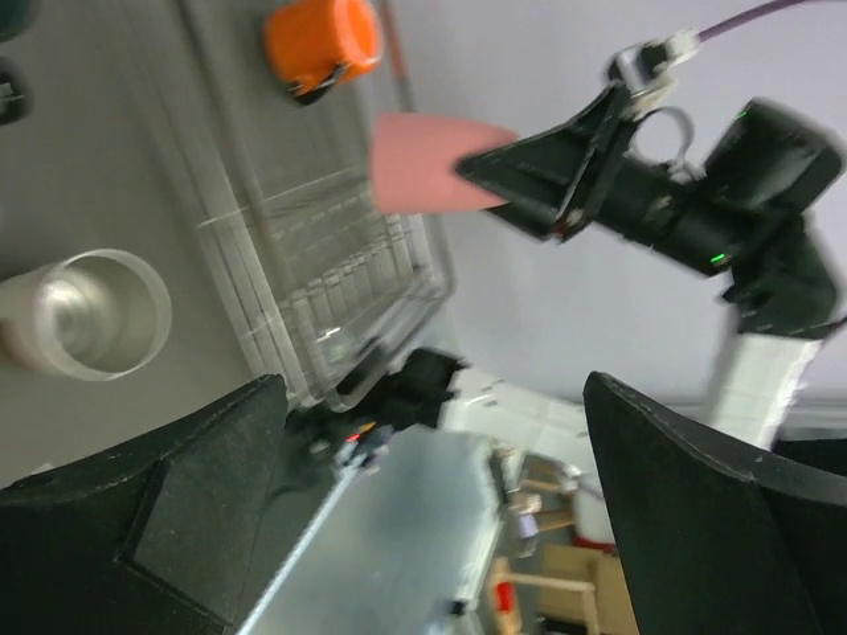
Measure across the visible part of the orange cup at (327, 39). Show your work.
True size: about 12.2 cm
Edge pixels: (268, 55), (379, 27)
Size in pixels = sqrt((379 - 268)^2 + (55 - 27)^2) = 114 px
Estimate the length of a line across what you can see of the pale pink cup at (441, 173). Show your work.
True size: about 6.8 cm
Edge pixels: (439, 212), (446, 116)
Size in pixels = sqrt((446 - 439)^2 + (212 - 116)^2) = 96 px
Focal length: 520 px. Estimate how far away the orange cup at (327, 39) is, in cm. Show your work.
Depth = focal length * true size / size in pixels = 520 * 12.2 / 114 = 55.6 cm
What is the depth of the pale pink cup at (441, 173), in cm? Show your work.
Depth = focal length * true size / size in pixels = 520 * 6.8 / 96 = 36.8 cm
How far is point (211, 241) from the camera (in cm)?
48.2
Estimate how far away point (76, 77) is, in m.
0.38
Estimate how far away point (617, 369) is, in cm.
85.7
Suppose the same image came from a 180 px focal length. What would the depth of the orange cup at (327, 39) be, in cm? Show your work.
Depth = focal length * true size / size in pixels = 180 * 12.2 / 114 = 19.3 cm
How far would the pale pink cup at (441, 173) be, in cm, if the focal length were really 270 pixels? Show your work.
Depth = focal length * true size / size in pixels = 270 * 6.8 / 96 = 19.1 cm
